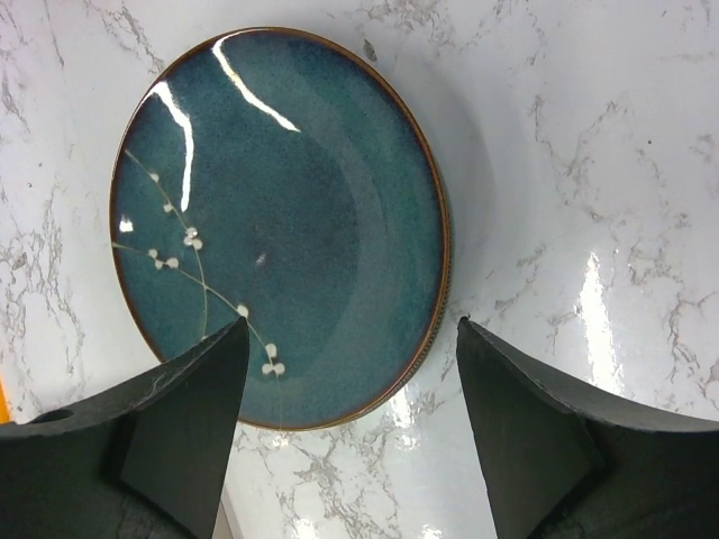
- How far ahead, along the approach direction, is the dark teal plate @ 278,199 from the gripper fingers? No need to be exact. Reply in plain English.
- 4 inches from the fingertips.
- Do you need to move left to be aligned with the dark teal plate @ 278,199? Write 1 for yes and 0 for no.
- 1
